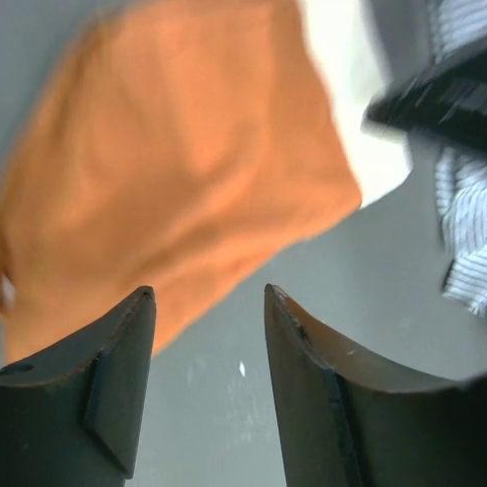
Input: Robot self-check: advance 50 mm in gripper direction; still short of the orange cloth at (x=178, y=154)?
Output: yes
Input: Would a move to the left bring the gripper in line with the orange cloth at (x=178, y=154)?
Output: yes
